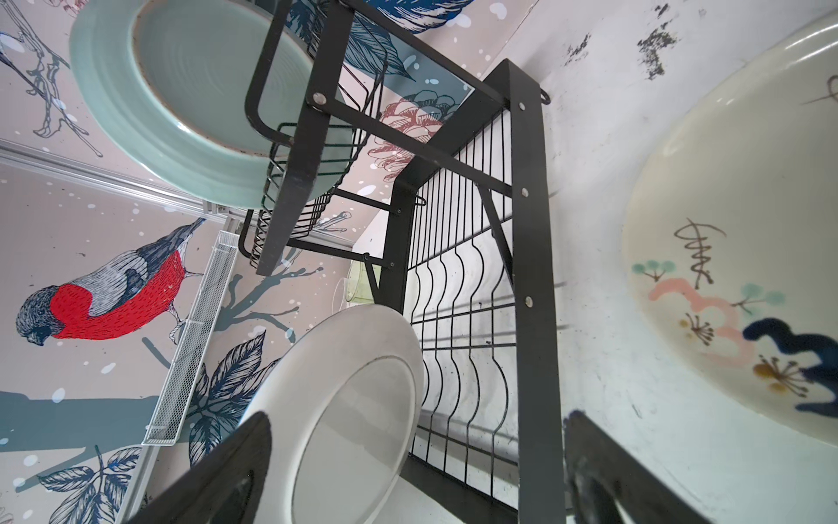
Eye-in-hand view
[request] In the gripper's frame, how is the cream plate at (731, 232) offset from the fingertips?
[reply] Go 0.189 metres right, 0.022 metres up and 0.098 metres forward.
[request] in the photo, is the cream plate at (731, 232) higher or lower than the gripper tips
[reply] The cream plate at (731, 232) is higher in the photo.
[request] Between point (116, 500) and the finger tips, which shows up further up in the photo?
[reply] In the photo, the finger tips appear further up.
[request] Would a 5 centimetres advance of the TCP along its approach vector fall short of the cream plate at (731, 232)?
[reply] yes
